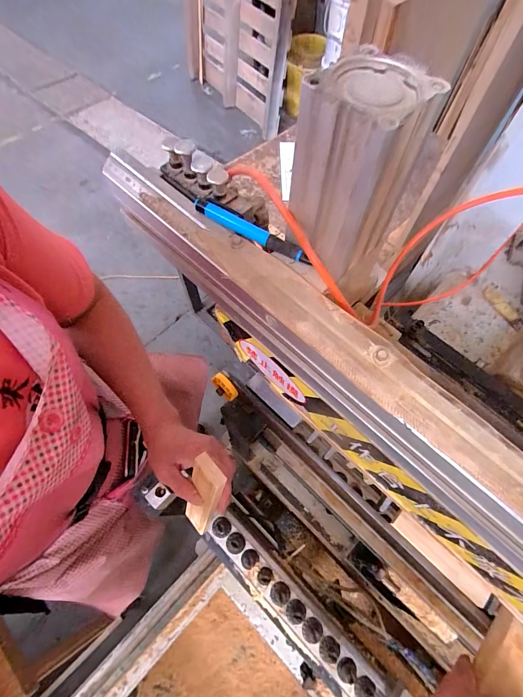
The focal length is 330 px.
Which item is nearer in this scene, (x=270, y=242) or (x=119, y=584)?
(x=270, y=242)

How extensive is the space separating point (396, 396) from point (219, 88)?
2.352 meters

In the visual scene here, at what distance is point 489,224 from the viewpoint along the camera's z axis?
64.1 cm

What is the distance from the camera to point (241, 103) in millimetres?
1976

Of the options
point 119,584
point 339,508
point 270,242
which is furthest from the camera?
point 119,584

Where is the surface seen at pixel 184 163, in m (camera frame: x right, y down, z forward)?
(-0.069, -0.169, 0.308)

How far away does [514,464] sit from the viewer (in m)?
0.209

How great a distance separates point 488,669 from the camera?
325 mm

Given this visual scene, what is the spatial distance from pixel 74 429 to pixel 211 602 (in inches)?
45.60

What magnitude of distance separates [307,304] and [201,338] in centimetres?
129.1

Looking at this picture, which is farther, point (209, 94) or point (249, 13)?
point (209, 94)

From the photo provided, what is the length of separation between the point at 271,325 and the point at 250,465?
2.300ft

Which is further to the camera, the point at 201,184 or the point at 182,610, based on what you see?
the point at 182,610

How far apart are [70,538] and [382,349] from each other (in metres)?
0.472

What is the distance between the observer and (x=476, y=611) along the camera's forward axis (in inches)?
14.43

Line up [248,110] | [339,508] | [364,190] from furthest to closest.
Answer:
1. [248,110]
2. [339,508]
3. [364,190]

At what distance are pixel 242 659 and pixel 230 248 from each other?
1337 millimetres

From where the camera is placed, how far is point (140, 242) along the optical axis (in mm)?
1639

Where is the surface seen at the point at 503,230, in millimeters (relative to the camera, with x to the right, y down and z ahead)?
(475, -230, 631)

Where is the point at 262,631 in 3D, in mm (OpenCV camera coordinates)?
(7, 921, 1016)

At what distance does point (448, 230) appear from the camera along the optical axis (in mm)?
722

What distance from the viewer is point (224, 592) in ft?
3.533

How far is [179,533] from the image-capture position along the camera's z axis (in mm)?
1169
